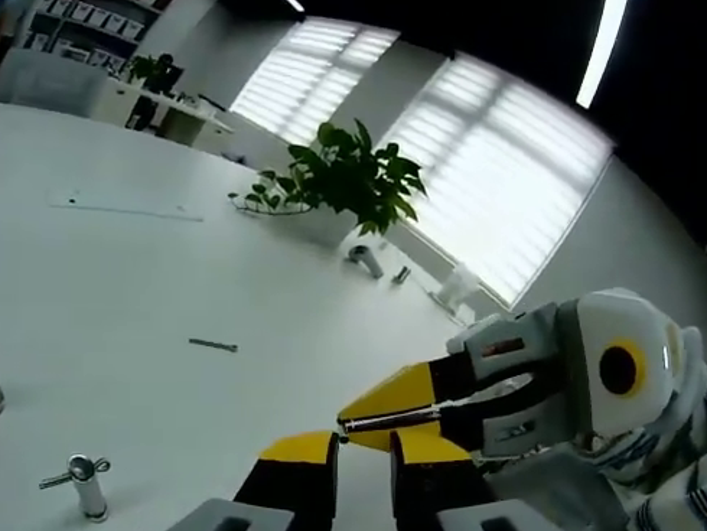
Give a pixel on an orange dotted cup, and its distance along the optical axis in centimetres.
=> No orange dotted cup in view, so I can't say.
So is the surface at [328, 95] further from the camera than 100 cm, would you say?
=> yes
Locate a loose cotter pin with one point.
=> [211, 345]
